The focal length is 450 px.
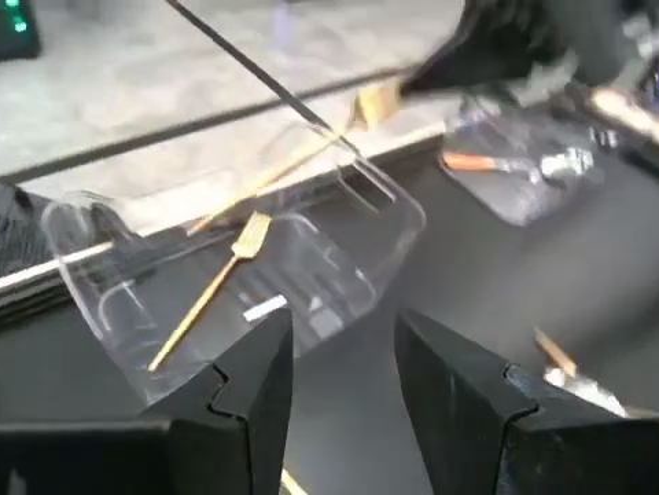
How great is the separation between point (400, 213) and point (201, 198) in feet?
0.75

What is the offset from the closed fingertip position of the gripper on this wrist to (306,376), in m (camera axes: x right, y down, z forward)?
(-0.023, 0.086, 0.258)

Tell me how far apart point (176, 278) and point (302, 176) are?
183 millimetres

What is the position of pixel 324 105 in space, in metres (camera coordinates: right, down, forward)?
(-0.029, -0.725, 2.278)

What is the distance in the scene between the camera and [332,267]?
0.45 m

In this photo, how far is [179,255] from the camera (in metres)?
0.42

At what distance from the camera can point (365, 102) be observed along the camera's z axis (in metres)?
0.29

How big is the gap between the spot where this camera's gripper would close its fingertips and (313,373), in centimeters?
27.5

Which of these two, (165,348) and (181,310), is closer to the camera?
(165,348)

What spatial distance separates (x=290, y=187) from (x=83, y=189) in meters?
1.42

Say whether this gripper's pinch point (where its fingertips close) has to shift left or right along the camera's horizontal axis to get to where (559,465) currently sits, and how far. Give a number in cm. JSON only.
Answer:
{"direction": "right", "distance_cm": 2.2}

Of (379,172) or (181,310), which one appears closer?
(181,310)

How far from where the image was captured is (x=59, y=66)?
84.50 inches

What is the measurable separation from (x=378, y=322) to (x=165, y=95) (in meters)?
2.06

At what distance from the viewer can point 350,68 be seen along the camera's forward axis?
8.601 feet

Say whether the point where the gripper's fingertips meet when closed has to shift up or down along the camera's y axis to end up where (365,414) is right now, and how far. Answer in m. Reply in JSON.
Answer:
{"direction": "down", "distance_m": 0.113}

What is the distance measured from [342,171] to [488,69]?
0.27m

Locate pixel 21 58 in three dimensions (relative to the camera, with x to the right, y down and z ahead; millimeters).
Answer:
(-1573, -963, 2168)

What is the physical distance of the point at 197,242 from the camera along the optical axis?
1.427ft

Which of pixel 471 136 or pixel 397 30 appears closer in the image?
pixel 471 136

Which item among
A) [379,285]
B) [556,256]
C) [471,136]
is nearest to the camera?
[379,285]

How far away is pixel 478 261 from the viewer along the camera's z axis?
0.50m

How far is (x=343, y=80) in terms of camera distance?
250.1 centimetres

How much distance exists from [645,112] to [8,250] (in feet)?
3.65

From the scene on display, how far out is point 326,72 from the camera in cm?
253.4

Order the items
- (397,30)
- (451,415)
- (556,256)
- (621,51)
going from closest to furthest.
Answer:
(451,415) < (621,51) < (556,256) < (397,30)

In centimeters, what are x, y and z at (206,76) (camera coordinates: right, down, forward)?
(-64.9, -89.9, 230.6)
